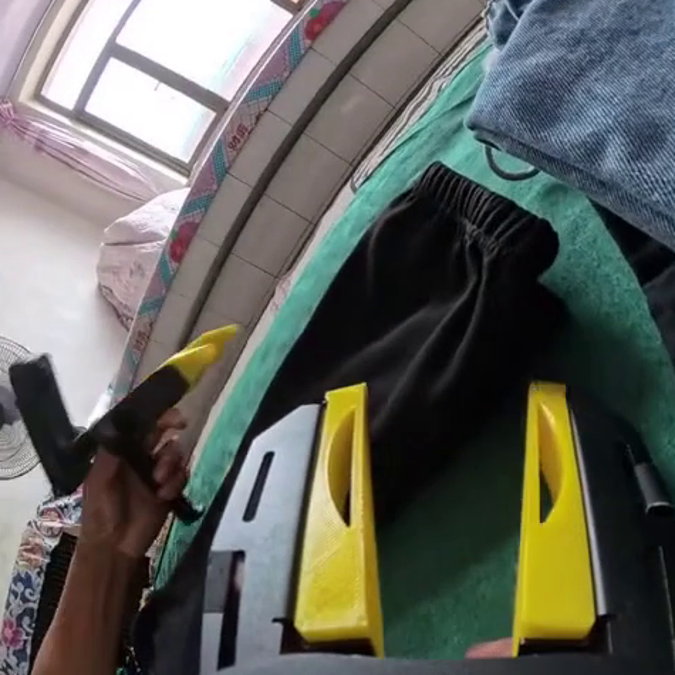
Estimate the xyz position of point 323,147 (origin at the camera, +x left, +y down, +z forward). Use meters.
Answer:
(0.095, -0.806, 1.656)

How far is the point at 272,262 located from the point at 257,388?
3.750 feet

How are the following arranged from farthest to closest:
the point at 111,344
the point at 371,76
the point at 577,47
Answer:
the point at 111,344 → the point at 371,76 → the point at 577,47

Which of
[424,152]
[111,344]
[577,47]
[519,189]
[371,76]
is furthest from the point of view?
[111,344]

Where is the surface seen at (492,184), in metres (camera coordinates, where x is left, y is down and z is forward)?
(-0.149, -0.162, 0.377)

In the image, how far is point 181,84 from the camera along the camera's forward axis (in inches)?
148.86

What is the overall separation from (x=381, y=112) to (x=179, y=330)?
4.548 ft

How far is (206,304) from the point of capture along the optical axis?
1.996 metres

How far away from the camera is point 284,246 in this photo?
1881 mm

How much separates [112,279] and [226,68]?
7.664ft

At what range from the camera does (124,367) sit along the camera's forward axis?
2094mm

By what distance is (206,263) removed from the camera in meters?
1.891

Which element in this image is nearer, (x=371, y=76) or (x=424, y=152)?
(x=424, y=152)

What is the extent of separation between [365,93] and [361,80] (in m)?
0.058

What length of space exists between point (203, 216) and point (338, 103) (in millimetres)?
745

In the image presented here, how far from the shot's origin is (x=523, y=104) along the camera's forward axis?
201 mm

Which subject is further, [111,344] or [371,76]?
[111,344]

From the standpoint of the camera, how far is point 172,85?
3783mm

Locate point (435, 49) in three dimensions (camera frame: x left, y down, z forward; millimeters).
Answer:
(-318, -1220, 1437)

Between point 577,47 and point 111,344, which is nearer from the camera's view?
point 577,47

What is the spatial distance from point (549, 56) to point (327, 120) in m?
1.596

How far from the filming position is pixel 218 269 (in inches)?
75.21

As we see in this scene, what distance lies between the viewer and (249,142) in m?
1.633
